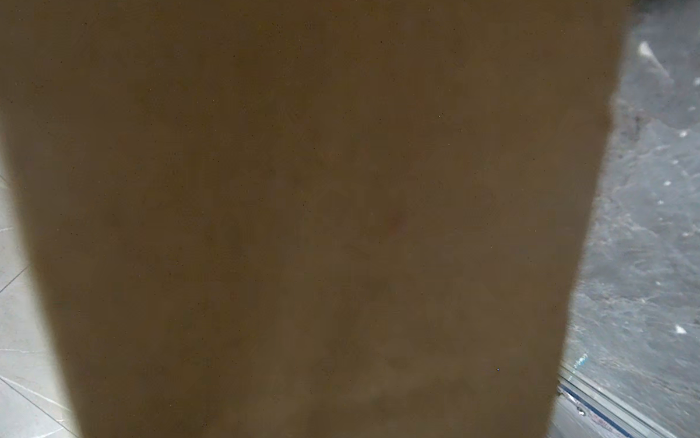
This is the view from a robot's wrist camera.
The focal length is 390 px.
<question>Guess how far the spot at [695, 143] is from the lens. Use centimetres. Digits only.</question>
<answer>10.1</answer>
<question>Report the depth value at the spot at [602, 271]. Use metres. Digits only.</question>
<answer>0.181</answer>
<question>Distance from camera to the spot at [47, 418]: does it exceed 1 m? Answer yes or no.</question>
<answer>No</answer>
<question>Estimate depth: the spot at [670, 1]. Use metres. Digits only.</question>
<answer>0.086</answer>
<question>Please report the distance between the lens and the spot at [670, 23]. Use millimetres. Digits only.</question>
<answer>89</answer>
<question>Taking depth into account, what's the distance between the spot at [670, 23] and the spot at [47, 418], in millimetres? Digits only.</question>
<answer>949</answer>
